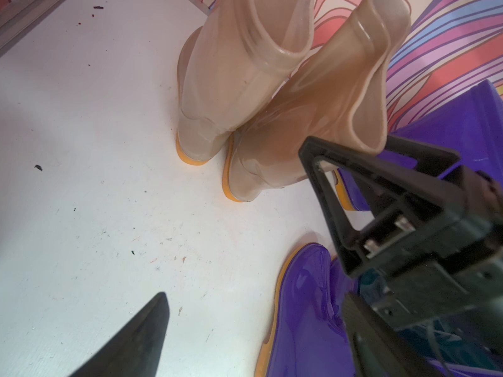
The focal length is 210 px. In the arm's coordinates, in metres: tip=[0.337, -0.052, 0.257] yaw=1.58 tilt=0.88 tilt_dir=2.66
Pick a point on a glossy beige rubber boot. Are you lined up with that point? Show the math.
Glossy beige rubber boot: pixel (240, 55)
Going straight down, the gripper lands at: (169, 267)
Offset right in the picture ~ -0.005 m, ignoring height (the point only appears right of the landing spot because of the viewpoint)
Offset up in the picture ~ 0.140 m
Picture right, in the arm's axes = (cos(yaw), sin(yaw)) = (cos(1.58), sin(1.58)) = (-0.009, 1.000)
Picture up, in the arm's axes = (-sin(yaw), cos(yaw)) = (-1.000, -0.009)
Move = offset right * picture right + offset up * picture up = -0.005 * (-0.009, 1.000) + 0.140 * (-1.000, -0.009) = (-0.140, -0.006) m
Target = tip + move = (0.337, -0.052) + (-0.140, -0.006) = (0.197, -0.058) m
Length of the move = sqrt((-0.140)**2 + (-0.006)**2) = 0.140 m
Lined up (within 0.02 m)? 0.140 >= 0.02, so no
